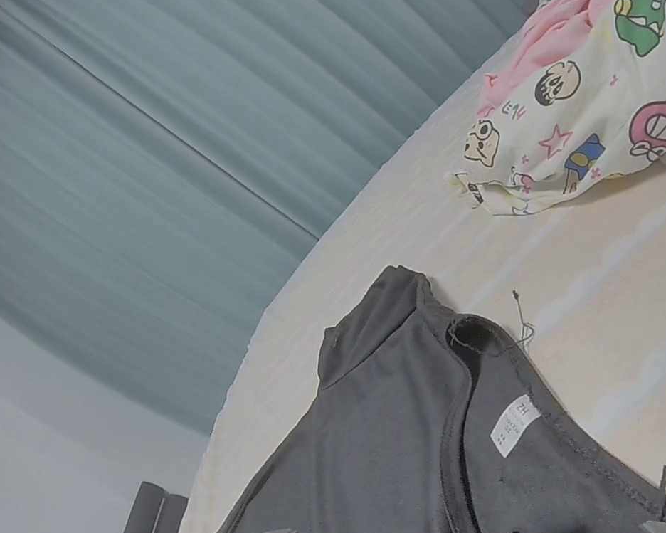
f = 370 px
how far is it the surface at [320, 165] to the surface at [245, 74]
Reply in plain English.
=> That's roughly 0.50 metres.
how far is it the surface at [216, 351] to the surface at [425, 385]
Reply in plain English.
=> That's roughly 2.08 metres.
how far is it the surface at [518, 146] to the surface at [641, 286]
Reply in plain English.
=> That's roughly 0.15 metres.
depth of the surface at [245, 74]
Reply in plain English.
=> About 1.54 metres from the camera.
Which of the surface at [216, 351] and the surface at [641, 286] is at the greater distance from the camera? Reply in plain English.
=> The surface at [216, 351].
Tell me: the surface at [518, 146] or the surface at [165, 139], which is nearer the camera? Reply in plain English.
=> That's the surface at [518, 146].
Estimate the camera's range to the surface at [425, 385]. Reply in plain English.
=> Looks like 0.25 metres.
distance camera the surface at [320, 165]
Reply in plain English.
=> About 1.65 metres from the camera.
